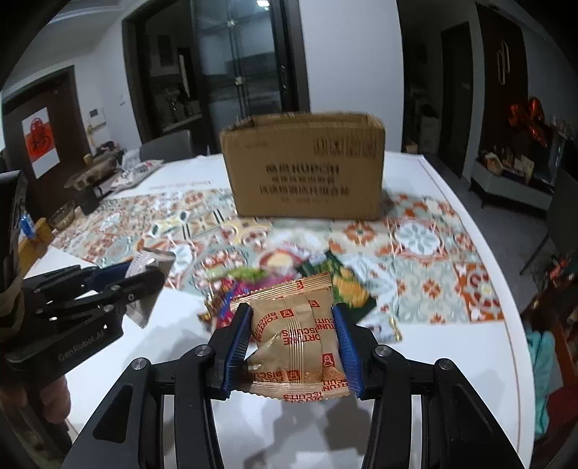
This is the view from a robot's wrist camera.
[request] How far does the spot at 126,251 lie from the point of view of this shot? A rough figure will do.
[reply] Looks like 351 mm.
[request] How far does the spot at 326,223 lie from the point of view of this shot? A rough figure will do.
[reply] Looks like 347 mm.
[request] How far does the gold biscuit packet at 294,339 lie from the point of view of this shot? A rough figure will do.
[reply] Looks like 91 mm.
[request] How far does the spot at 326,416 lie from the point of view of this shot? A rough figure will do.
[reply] Looks like 146 mm.
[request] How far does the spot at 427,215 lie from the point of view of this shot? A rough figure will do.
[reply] Looks like 340 mm.
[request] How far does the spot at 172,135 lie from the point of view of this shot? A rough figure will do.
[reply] Looks like 851 mm.
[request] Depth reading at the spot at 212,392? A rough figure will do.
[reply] Close to 60 mm.
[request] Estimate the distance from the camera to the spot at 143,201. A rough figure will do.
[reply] Its depth is about 529 mm.
